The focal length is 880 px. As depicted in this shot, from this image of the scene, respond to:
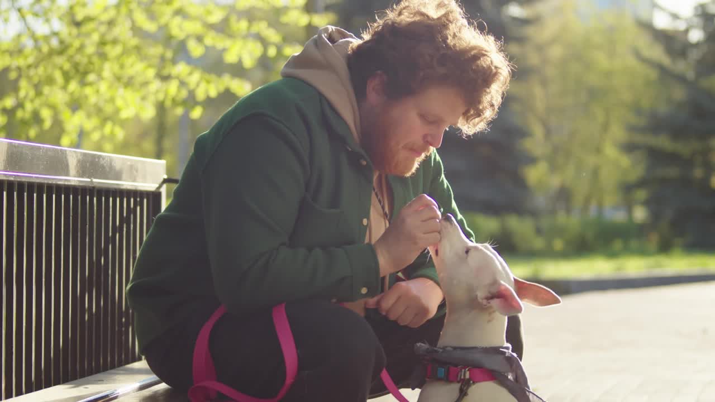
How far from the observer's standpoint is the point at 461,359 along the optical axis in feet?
9.67

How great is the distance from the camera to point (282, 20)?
10742 millimetres

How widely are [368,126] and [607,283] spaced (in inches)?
429

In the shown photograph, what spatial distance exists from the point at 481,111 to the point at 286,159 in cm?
86

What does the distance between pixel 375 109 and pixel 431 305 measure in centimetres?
75

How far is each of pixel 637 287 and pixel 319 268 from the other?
1194 cm

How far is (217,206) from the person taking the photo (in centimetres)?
273

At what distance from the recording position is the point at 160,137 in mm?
30141

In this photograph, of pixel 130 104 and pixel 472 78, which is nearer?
pixel 472 78

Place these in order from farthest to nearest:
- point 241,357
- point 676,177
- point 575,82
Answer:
point 575,82 > point 676,177 > point 241,357

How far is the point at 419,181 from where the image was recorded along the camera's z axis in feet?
11.8

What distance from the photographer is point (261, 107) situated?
2844 mm

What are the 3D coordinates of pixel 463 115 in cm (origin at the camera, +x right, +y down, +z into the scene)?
(40, -32, 329)

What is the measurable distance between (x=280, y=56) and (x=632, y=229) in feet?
72.1

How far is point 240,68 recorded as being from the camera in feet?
99.5

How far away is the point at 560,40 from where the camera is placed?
36.3 m

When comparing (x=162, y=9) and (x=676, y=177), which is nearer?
(x=162, y=9)

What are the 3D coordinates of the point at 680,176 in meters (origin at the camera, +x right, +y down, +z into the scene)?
(10.65, -0.80, 28.91)

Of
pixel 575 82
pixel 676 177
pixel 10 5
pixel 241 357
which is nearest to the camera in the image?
pixel 241 357

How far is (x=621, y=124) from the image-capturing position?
37.1 meters

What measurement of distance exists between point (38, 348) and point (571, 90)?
116ft

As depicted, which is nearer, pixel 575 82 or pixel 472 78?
pixel 472 78

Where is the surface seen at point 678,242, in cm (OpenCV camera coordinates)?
(1054, 135, 2881)
